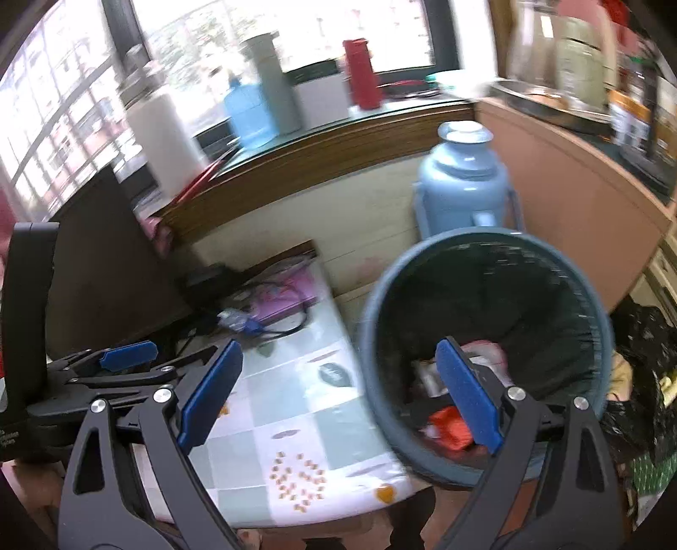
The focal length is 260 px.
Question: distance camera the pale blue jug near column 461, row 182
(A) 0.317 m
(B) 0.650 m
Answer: (A)

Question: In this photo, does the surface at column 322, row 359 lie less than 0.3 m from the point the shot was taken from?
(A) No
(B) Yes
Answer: (A)

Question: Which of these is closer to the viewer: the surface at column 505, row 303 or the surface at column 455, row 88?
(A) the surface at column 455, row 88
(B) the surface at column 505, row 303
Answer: (B)

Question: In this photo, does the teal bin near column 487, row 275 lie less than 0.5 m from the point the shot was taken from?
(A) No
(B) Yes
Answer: (B)

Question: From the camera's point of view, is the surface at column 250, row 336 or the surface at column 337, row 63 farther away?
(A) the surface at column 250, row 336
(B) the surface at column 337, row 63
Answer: (A)

